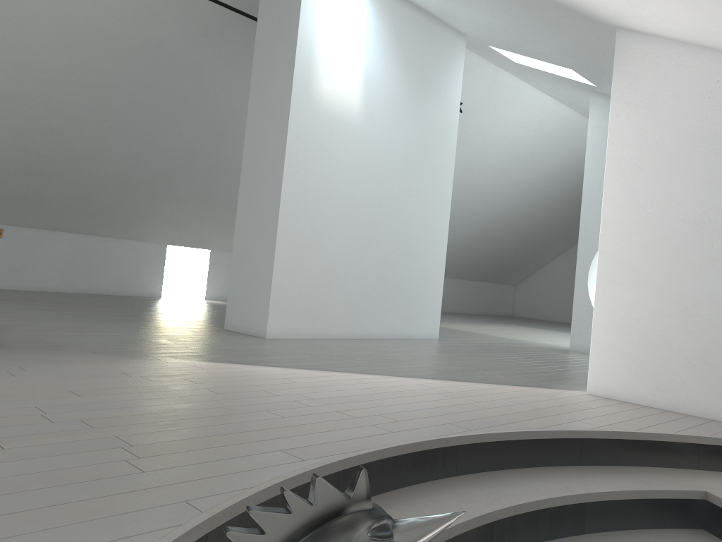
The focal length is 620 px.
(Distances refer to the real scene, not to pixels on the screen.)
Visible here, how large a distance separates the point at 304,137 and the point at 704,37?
348 cm

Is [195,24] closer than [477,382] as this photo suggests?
No

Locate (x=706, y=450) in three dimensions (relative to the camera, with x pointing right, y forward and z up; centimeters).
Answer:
(179, 324, -103)

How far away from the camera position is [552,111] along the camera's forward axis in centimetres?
1137

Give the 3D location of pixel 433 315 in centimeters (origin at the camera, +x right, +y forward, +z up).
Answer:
(88, 765, -78)

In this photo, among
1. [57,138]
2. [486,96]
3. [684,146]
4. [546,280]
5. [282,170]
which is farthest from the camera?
[546,280]

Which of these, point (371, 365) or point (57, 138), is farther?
point (57, 138)

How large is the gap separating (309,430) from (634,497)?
58.1 inches

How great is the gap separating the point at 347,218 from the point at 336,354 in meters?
1.83

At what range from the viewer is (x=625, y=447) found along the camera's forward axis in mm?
3170

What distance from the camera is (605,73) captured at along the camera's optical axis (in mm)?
6522

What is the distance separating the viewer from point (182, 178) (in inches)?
368

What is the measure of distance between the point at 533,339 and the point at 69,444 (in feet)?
27.0

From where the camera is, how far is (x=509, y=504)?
2.42 m

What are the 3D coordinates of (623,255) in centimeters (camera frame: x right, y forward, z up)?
(179, 427, -2)

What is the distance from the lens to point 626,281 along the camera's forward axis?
424 cm

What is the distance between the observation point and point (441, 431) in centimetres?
277

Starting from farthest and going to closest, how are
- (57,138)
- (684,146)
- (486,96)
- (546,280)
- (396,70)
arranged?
1. (546,280)
2. (486,96)
3. (57,138)
4. (396,70)
5. (684,146)

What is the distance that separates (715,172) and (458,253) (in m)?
11.3

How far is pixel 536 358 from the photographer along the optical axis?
6.53m

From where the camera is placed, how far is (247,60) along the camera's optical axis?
7.87 metres

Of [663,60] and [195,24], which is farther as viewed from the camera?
[195,24]

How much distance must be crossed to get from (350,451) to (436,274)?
17.9 feet
